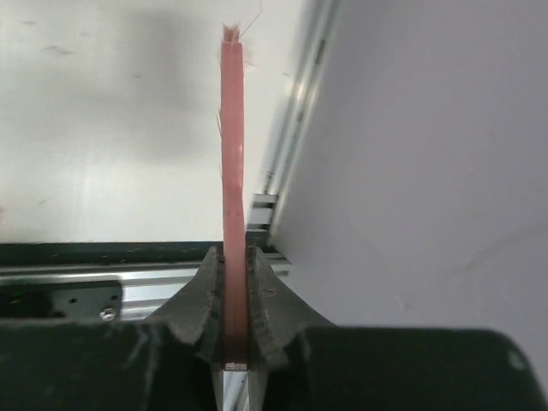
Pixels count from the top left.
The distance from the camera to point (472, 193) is 11 inches.
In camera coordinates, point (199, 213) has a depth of 15 inches.
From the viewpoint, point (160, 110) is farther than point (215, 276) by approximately 9 inches.
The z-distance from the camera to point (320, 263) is 17 inches.
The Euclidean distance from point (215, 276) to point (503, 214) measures 10 inches.
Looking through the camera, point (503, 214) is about 11 inches away.
